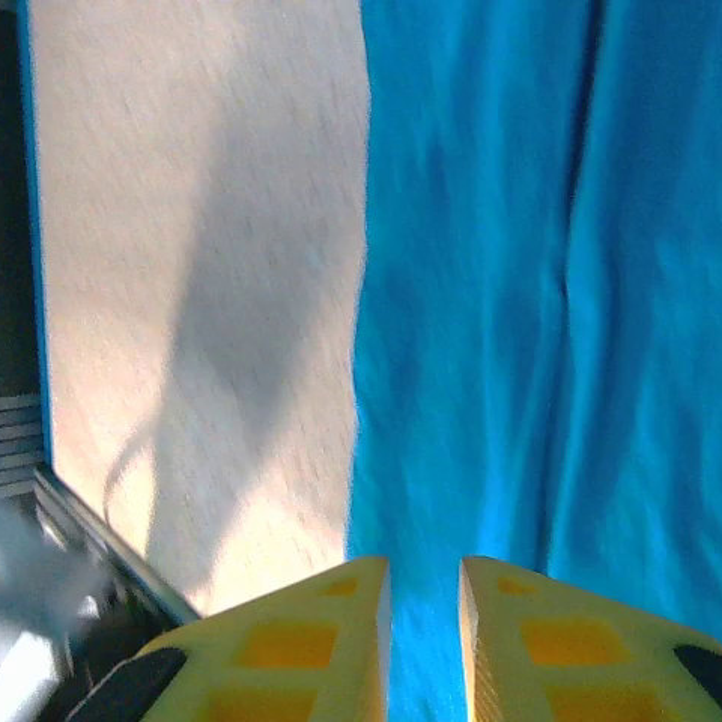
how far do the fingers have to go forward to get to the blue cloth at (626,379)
10.9cm.
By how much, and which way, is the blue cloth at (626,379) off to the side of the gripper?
Right 6.9cm.
